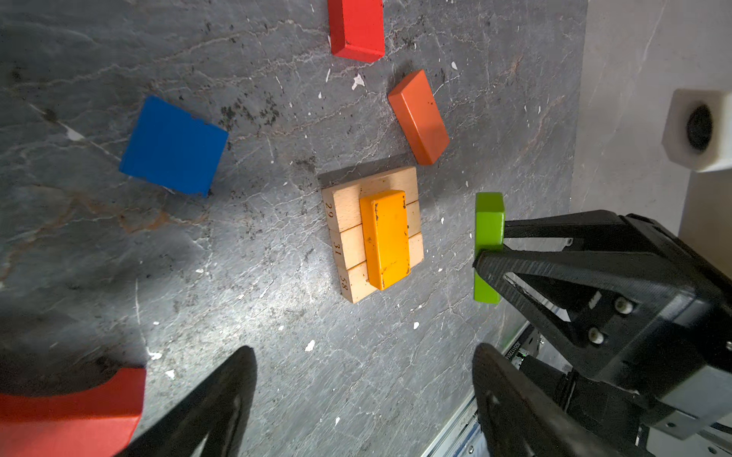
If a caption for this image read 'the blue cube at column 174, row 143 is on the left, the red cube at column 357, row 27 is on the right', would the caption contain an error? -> No.
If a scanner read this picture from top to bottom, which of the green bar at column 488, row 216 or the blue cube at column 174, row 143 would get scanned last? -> The green bar.
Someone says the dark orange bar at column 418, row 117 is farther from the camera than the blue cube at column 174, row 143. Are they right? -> Yes.
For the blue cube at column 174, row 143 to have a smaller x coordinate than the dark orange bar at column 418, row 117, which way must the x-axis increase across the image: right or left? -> Right.
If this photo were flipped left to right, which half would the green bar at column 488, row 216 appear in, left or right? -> Left.
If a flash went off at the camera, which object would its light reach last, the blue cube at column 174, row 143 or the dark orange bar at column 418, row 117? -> The dark orange bar.
